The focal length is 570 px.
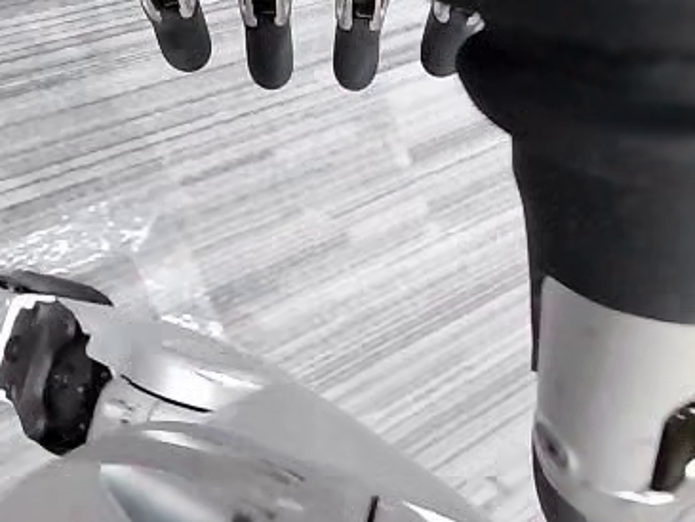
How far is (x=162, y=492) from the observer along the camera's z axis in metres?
0.108

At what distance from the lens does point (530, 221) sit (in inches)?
3.31

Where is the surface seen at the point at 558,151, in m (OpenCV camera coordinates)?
(0.025, -0.013, 0.070)

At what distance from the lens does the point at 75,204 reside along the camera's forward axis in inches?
22.89

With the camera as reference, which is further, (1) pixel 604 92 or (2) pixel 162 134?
(2) pixel 162 134

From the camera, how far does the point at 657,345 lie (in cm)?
8.1

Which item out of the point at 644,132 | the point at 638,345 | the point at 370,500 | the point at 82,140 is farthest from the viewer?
the point at 82,140

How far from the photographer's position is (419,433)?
0.762 metres

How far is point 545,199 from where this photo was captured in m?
0.078

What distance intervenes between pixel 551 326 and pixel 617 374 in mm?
11

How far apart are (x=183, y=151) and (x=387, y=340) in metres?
0.339

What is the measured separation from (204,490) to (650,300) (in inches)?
3.27

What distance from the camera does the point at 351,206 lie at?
27.83 inches

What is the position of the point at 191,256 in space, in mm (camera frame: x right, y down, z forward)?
(-173, -6, 631)

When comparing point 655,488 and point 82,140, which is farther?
point 82,140

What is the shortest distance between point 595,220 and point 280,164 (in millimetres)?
614

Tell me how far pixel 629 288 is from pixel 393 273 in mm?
658

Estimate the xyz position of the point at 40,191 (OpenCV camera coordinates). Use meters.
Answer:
(-0.310, -0.071, 0.568)

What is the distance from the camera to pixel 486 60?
7.3 centimetres

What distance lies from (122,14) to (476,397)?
640 mm

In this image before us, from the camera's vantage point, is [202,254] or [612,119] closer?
[612,119]

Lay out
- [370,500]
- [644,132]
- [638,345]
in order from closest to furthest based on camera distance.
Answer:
[644,132], [638,345], [370,500]

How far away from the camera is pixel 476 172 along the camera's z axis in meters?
0.776
